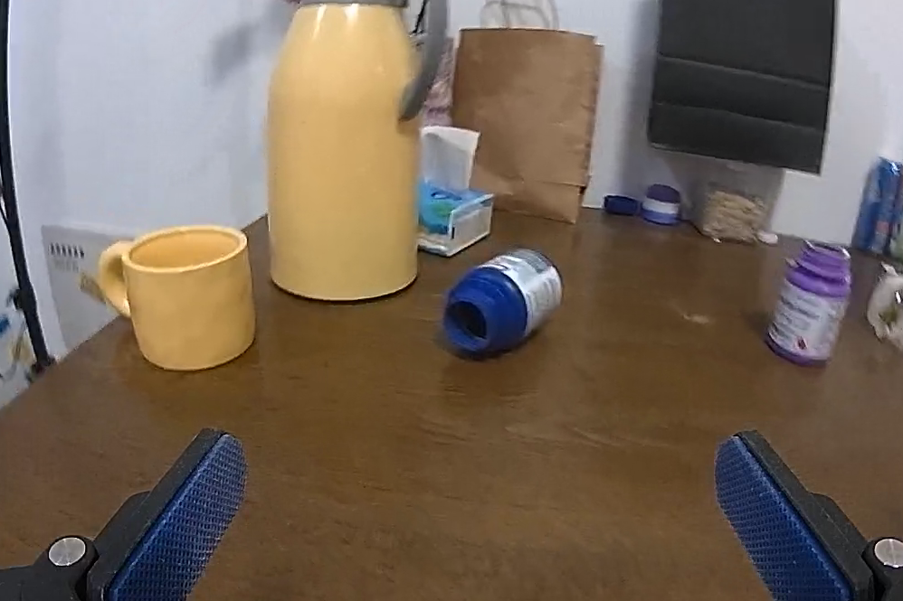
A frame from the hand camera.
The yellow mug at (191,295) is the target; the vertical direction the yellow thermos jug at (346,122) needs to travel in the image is down.
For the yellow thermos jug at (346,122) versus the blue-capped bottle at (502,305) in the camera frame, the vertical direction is up.
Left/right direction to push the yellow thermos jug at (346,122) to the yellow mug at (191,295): left.
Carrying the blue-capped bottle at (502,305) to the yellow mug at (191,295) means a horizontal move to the left in the frame.
